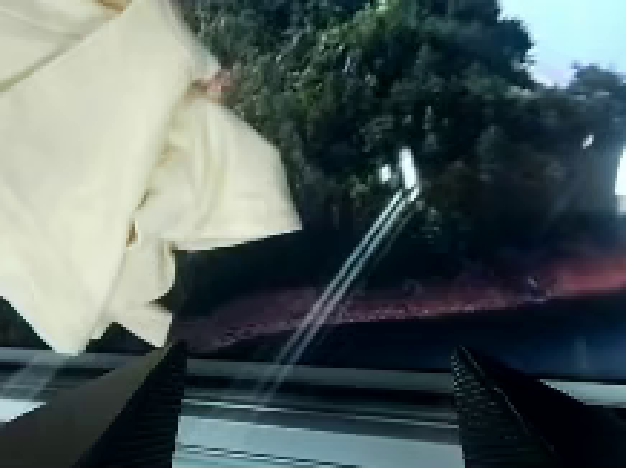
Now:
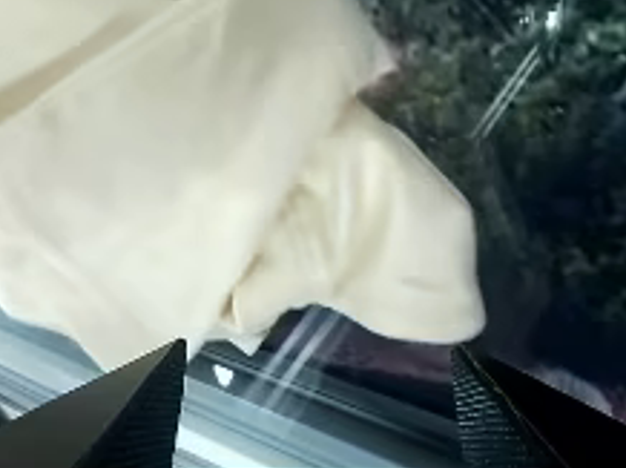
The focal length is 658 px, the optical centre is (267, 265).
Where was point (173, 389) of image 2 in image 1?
on the gripper
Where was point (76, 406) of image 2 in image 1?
on the gripper
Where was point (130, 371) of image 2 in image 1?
on the gripper
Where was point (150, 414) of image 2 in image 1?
on the gripper
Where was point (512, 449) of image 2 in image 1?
on the gripper
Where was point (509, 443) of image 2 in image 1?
on the gripper
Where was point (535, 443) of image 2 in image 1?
on the gripper
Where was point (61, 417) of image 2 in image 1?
on the gripper
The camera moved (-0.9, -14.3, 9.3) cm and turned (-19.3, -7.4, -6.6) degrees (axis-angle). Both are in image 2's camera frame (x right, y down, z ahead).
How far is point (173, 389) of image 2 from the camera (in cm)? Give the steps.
In image 1: it moves with the camera, so can't triangulate
Depth ≈ 15.7 cm
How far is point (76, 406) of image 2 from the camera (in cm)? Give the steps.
In image 1: it moves with the camera, so can't triangulate
Depth ≈ 12.3 cm
